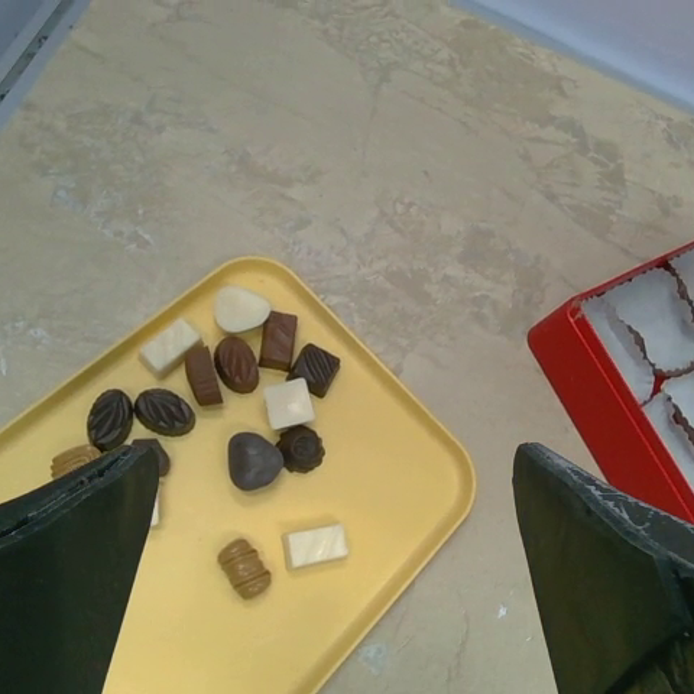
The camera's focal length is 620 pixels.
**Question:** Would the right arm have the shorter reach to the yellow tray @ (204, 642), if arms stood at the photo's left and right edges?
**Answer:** No.

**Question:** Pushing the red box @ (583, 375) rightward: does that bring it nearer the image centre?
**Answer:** No.

